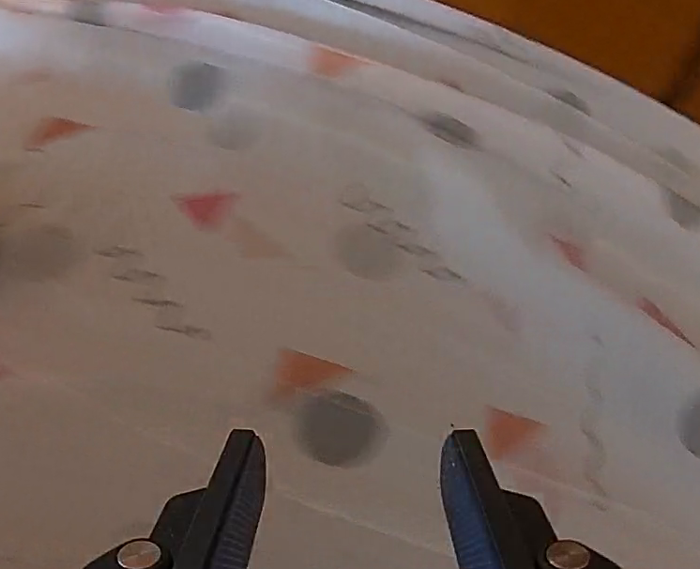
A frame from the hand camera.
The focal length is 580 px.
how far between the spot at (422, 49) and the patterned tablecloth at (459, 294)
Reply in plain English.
Looks like 17.4 cm.
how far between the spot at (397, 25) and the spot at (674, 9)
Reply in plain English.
Looks like 18.8 cm.
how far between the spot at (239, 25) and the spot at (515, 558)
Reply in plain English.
Looks like 29.9 cm.
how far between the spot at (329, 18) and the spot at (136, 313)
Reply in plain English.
Looks like 23.0 cm.
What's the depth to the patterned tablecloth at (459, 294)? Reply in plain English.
About 25.8 cm.
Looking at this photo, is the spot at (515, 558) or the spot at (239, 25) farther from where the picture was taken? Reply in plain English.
The spot at (239, 25) is more distant.
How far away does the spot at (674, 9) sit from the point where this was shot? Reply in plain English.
It's about 30.4 cm away.
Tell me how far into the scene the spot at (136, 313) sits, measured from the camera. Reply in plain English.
Around 22.5 cm.
